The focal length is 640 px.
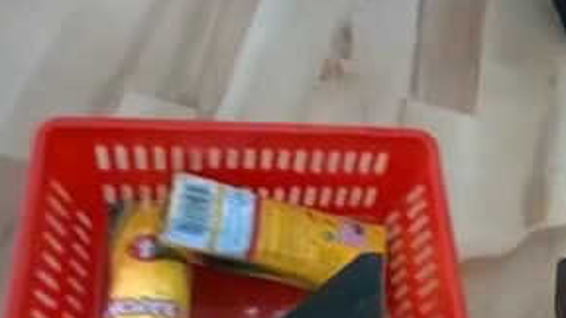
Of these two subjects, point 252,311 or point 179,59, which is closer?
point 252,311

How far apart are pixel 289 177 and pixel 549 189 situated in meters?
0.145

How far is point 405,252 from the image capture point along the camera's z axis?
27.1 cm

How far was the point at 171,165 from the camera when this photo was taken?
272 mm

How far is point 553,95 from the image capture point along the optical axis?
35.9cm

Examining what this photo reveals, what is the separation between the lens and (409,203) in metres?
0.272

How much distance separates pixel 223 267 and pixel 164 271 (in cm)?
2.3

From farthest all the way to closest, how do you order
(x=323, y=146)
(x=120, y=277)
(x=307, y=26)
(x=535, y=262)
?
(x=307, y=26) > (x=535, y=262) > (x=323, y=146) > (x=120, y=277)

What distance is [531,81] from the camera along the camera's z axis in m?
0.362

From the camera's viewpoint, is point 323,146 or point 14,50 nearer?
point 323,146

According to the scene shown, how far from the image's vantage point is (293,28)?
0.365 metres

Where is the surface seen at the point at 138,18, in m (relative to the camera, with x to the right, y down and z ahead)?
(-0.073, -0.073, 0.357)

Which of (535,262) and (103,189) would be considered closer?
(103,189)

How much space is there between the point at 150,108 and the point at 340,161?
0.105 metres

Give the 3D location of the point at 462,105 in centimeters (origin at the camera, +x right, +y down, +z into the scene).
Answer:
(10.1, -3.1, 34.8)

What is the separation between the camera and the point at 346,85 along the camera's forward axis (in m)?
0.347

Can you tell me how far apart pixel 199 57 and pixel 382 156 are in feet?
0.407

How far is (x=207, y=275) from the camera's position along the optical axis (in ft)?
0.925

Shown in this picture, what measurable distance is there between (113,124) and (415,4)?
0.210 meters

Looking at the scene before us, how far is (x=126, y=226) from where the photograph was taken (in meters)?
0.267

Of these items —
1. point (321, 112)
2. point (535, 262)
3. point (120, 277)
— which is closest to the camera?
point (120, 277)

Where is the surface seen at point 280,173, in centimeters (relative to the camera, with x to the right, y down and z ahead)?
(0.0, 0.6, 27.8)

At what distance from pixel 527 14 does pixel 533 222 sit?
0.153 m
